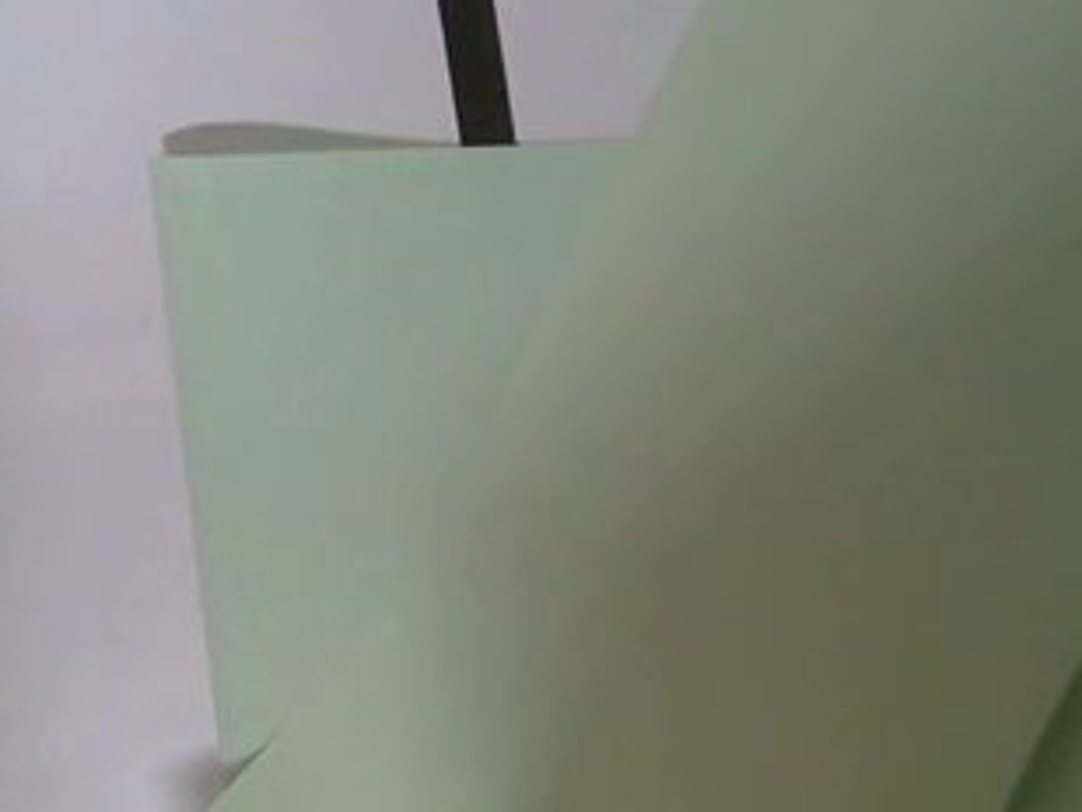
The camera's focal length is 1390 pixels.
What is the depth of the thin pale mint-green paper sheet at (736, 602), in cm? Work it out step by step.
True size ≈ 3.4 cm
Endpoints: (492, 448), (1012, 778)
Size in the image = √((1012 - 492)² + (778 - 448)²) = 616 px
Distance from the camera = focal length · true size / size in the image = 1390 · 3.4 / 616 = 7.7 cm
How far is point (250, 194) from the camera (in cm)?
8.9
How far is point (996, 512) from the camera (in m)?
0.06
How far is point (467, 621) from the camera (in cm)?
8.7
